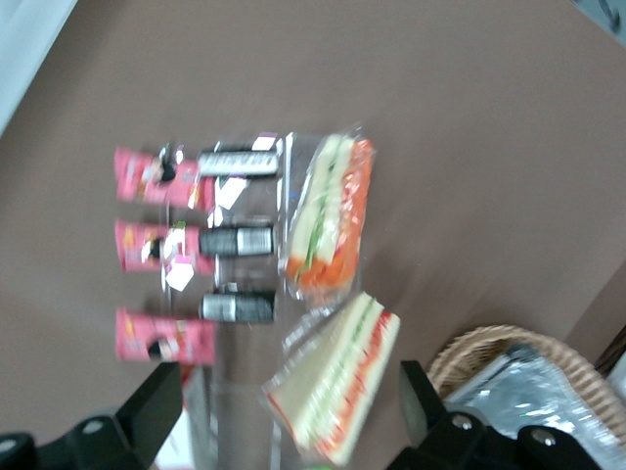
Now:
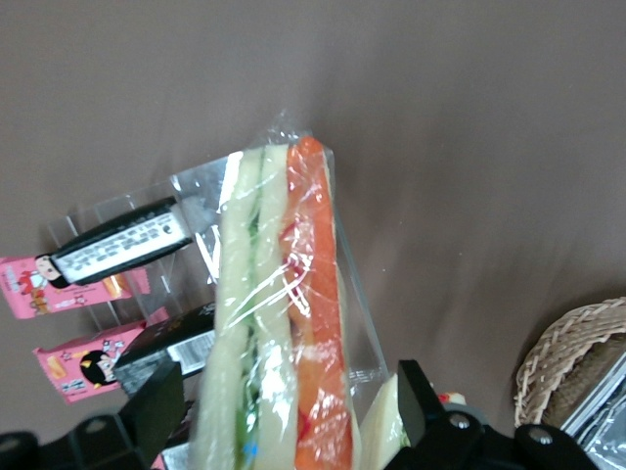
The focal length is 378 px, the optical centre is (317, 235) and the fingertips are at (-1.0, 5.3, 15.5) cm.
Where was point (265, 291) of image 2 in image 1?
[333, 194]
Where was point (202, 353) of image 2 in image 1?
[258, 243]
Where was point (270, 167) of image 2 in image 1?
[344, 146]
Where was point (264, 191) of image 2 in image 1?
[339, 155]
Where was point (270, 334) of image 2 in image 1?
[331, 212]
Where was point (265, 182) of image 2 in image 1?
[340, 151]
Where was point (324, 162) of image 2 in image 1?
[370, 155]
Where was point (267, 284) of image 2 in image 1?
[334, 192]
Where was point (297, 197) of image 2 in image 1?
[356, 162]
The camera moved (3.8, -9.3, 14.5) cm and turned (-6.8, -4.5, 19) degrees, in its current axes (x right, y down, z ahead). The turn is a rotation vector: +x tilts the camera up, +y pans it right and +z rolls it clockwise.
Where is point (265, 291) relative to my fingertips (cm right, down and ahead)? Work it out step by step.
In image 1: (333, 194)
Lens distortion: small
With the camera's turn undone = (333, 194) rotated by (6.8, 4.5, -19) degrees = (341, 140)
Disparity in y = 140 - 291 = -151 px
Pixels from centre = 140 - 235 = -95 px
Depth = (focal length · move down - pixels from centre · move ahead) / disparity = (378 · (-9.3) - (-95) · 14.5) / (-151) = (-3515.4 - (-1377.5)) / (-151) = -2137.9 / (-151) = 14.2 cm
Right of the camera = (x - centre x) · depth / focal length = (265 - 317) · 14.2 / 378 = -2.0 cm
Down from the camera = (y - centre y) · depth / focal length = (291 - 235) · 14.2 / 378 = 2.1 cm
Offset = (right, down, depth) - fingertips = (-2.0, 2.1, 14.2) - (-1.0, 5.3, 15.5) = (-1.0, -3.2, -1.3) cm
Between the fingers? no
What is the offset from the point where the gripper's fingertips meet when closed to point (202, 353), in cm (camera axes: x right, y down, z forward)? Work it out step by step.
In image 1: (258, 243)
Lens distortion: small
With the camera's turn undone = (258, 243) rotated by (6.8, 4.5, -19) degrees = (286, 213)
Disparity in y = 213 - 353 = -140 px
Pixels from centre = 213 - 235 = -22 px
Depth = (focal length · move down - pixels from centre · move ahead) / disparity = (378 · (-9.3) - (-22) · 14.5) / (-140) = (-3515.4 - (-319)) / (-140) = -3196.4 / (-140) = 22.8 cm
Right of the camera = (x - centre x) · depth / focal length = (202 - 317) · 22.8 / 378 = -6.9 cm
Down from the camera = (y - centre y) · depth / focal length = (353 - 235) · 22.8 / 378 = 7.1 cm
Offset = (right, down, depth) - fingertips = (-6.9, 7.1, 22.8) - (-1.0, 5.3, 15.5) = (-5.9, 1.8, 7.3) cm
Between the fingers? no
